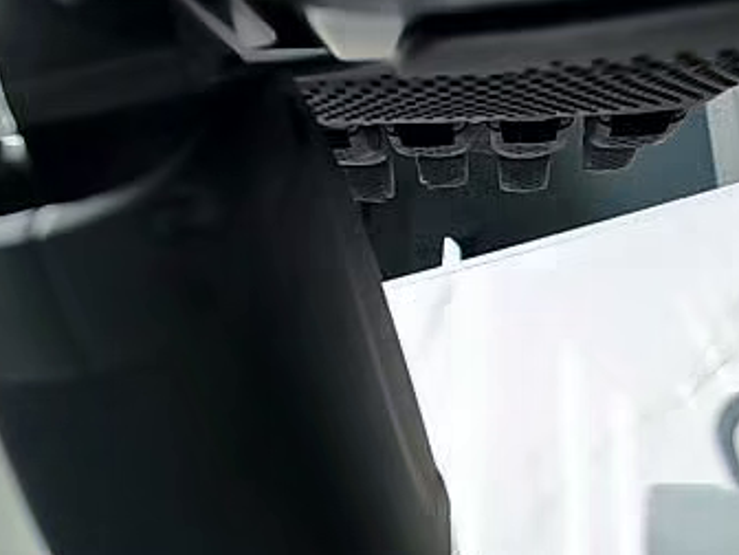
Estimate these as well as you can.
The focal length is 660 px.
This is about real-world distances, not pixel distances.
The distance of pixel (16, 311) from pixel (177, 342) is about 11 mm.
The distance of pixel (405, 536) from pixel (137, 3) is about 55 mm.
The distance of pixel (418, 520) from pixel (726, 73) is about 56 mm.
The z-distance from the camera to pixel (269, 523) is 63 mm.
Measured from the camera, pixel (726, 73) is 61 mm away.
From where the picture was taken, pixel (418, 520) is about 73 mm away.
